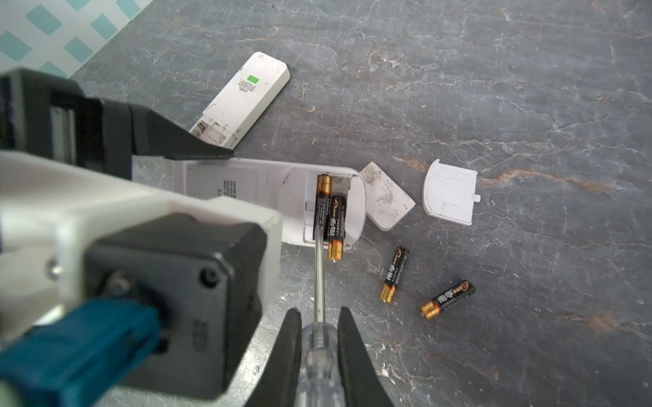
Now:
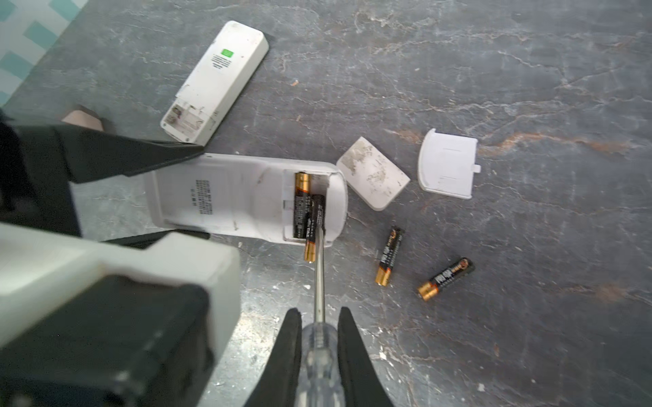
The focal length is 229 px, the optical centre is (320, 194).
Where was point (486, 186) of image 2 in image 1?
[485, 215]
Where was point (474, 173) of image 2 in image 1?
[475, 202]
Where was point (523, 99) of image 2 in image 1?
[518, 139]
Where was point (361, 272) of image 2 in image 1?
[367, 288]
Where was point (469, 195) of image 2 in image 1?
[469, 222]
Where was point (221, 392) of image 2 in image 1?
[221, 401]
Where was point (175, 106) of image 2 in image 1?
[201, 122]
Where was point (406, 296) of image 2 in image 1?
[409, 315]
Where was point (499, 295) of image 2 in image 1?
[498, 319]
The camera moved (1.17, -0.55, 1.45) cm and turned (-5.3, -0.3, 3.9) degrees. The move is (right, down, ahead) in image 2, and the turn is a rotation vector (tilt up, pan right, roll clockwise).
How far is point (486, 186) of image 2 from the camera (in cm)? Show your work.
Same point in image 1: (485, 215)
Lens distortion: small
With the camera's turn undone = (485, 215) rotated by (5.3, 0.3, -3.9) degrees = (487, 182)
Shift in y = 182 - 186 = -4 px, too small to triangulate
Depth: about 18.2 cm
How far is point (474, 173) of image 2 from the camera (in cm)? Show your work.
Same point in image 1: (475, 202)
Lens distortion: small
With the camera's turn undone = (475, 202) rotated by (5.3, 0.3, -3.9) degrees = (477, 170)
Shift in x = 477 - 474 = 3 px, too small to triangulate
Depth: about 18.6 cm
